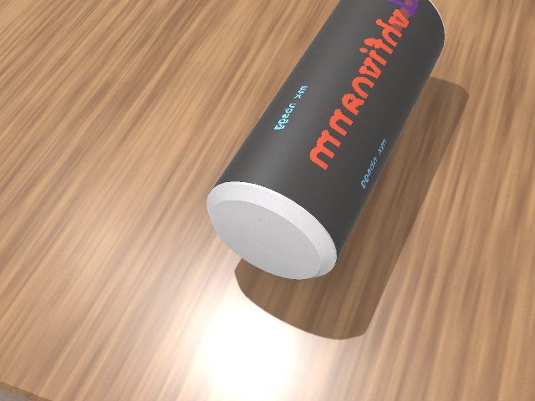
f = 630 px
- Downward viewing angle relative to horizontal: 49°
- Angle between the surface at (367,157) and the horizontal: 67°
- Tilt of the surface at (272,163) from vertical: 88°
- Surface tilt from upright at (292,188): 66°
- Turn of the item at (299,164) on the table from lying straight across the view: 63°
